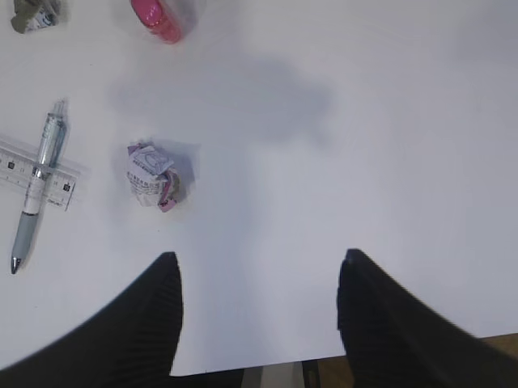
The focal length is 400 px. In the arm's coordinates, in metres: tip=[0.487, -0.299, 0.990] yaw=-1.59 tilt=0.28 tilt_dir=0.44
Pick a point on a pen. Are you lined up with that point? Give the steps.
Pen: pixel (54, 129)
Where the gripper would land: (283, 167)
Error right in the image ~ -0.185 m
Error up in the image ~ 0.028 m
Image right, in the arm's axes = (cos(yaw), sin(yaw)) = (cos(-1.59), sin(-1.59)) = (-0.019, -1.000)
Image up, in the arm's axes = (-sin(yaw), cos(yaw)) = (1.000, -0.019)
Move = error right * image right + error up * image up = -0.185 * (-0.019, -1.000) + 0.028 * (1.000, -0.019) = (0.032, 0.184) m
Target = tip + move = (0.487, -0.299) + (0.032, 0.184) = (0.519, -0.115) m
Length of the move = sqrt(0.032**2 + 0.184**2) = 0.187 m
Lined up (within 0.02 m)? 0.187 >= 0.02, so no
